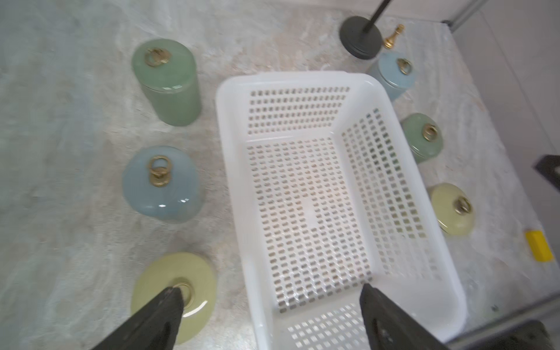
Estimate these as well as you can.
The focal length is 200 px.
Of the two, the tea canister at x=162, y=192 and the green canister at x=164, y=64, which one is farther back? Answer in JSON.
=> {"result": "green canister"}
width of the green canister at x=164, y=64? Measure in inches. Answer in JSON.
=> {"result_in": 2.9}
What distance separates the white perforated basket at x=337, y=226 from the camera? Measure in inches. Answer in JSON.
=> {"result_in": 13.3}
